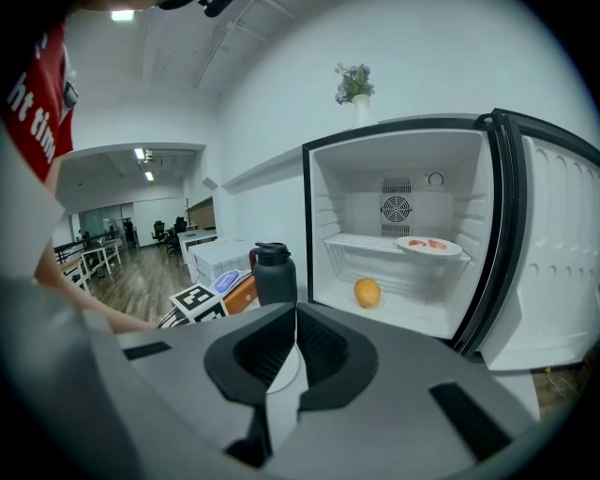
How far is it from the spot at pixel <194, 236> over to the spot at pixel <265, 126>? Measure in millimeters.
2191
Where in the image do you see a black jug, and how far from the camera (in millimeters)?
<272, 274>, 393 mm
How far from the camera would you say the orange fruit is? Measure in millimeters.
328
